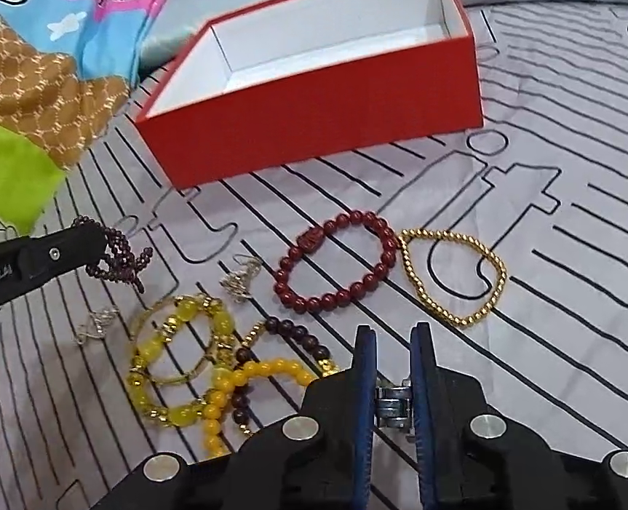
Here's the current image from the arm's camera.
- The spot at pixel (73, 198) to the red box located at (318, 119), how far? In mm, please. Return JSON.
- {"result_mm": 265}
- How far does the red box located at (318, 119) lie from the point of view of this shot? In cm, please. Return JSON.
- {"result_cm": 27.3}
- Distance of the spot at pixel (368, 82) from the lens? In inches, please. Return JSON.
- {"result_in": 9.8}
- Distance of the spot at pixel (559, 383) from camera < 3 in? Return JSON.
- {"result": false}
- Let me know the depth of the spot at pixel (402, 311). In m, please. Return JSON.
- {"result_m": 0.209}
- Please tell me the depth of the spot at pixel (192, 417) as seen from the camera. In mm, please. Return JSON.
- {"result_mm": 209}
